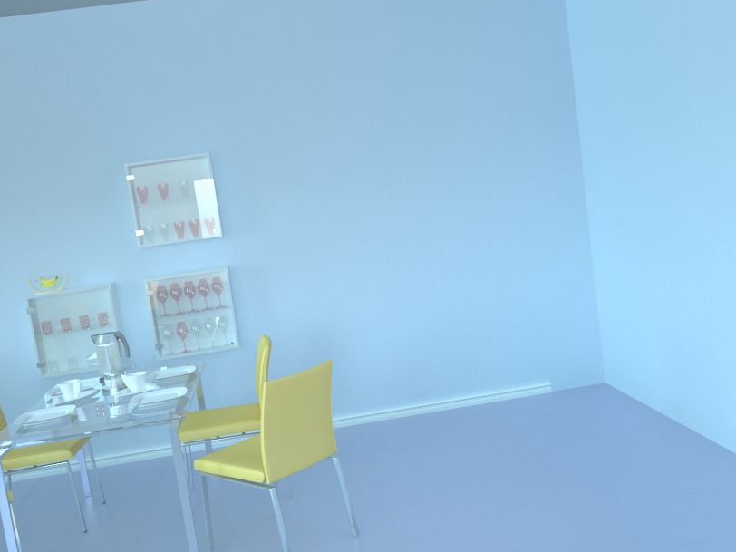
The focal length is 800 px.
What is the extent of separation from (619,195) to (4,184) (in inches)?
129

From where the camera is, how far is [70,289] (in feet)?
14.2

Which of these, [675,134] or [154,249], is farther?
[154,249]

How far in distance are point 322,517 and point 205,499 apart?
523mm

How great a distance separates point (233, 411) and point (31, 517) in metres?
1.10

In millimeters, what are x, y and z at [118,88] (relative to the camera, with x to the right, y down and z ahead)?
(-1356, -1018, 4345)

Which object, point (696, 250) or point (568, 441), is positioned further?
point (568, 441)

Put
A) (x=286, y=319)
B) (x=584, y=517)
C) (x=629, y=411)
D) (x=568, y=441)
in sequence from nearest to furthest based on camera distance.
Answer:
(x=584, y=517) < (x=568, y=441) < (x=629, y=411) < (x=286, y=319)

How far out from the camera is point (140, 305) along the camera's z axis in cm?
444

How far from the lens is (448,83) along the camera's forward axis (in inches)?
181

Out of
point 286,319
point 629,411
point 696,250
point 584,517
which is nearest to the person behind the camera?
point 584,517

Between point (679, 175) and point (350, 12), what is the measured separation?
1.99 meters

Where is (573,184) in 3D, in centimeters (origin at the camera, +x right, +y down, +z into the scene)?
(119, -53, 475)

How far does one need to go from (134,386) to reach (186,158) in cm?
143

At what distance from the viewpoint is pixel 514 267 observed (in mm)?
4729

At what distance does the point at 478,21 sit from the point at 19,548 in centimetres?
354

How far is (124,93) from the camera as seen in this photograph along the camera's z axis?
4.35m

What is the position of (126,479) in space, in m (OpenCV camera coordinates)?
(-1.27, 1.07, 4.15)

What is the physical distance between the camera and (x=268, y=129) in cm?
447

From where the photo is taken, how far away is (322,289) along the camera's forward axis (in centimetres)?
458

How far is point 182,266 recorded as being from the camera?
176 inches

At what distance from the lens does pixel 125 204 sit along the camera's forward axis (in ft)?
14.4

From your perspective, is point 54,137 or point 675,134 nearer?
point 675,134
